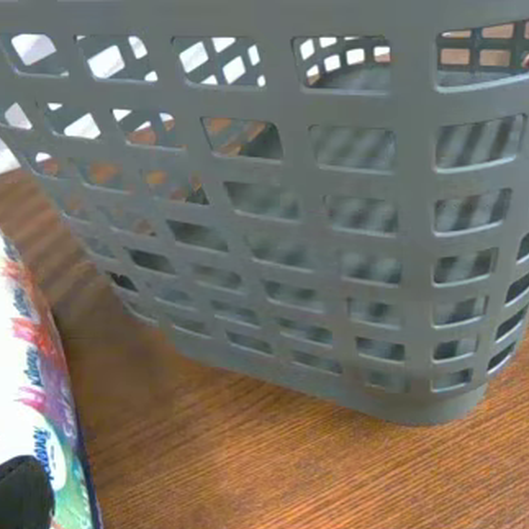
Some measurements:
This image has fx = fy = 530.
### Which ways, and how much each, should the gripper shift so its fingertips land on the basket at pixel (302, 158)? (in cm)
Left by 0.8 cm, up by 4.1 cm, forward by 8.4 cm

